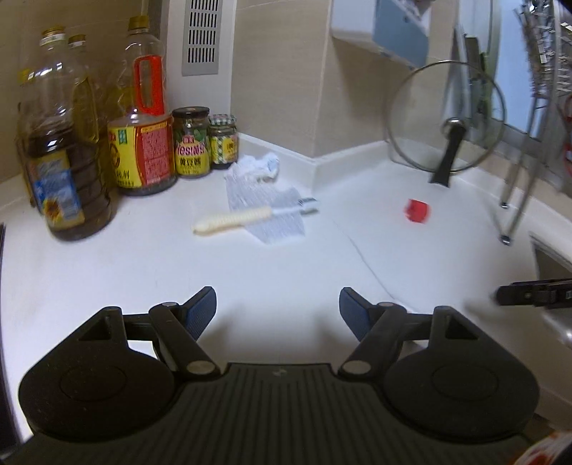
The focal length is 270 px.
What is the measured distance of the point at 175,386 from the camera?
2.04 inches

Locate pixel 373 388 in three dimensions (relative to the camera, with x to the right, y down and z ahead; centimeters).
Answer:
(2.2, 3.8, 5.2)

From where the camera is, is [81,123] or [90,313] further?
[81,123]

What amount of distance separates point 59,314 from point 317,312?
10.40 inches

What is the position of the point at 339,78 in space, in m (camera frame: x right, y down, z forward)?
(0.096, -0.239, 0.374)

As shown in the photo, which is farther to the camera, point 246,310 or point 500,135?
point 500,135

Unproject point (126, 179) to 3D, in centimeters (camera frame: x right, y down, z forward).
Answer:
(-23.8, -7.6, 36.3)

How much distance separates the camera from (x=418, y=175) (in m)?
0.60

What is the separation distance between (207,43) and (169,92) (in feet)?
0.40

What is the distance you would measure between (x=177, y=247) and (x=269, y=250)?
11.0 cm

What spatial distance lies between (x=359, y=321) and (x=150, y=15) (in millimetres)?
520

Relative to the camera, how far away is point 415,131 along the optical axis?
0.68 m

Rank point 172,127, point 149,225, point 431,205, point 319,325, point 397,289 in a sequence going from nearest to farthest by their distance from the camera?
1. point 319,325
2. point 397,289
3. point 149,225
4. point 172,127
5. point 431,205

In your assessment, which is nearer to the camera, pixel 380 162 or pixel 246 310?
pixel 246 310

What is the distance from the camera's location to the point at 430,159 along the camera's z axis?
65.7cm

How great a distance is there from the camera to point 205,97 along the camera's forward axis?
0.46 m

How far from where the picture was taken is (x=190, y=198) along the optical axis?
15.61 inches

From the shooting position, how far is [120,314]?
8.1 centimetres

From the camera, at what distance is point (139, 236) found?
12.25 inches

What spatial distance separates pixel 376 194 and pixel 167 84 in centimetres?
42.8

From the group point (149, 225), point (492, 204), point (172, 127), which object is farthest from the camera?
point (492, 204)

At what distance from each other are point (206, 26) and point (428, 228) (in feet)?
1.75

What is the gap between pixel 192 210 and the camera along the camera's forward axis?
372 millimetres
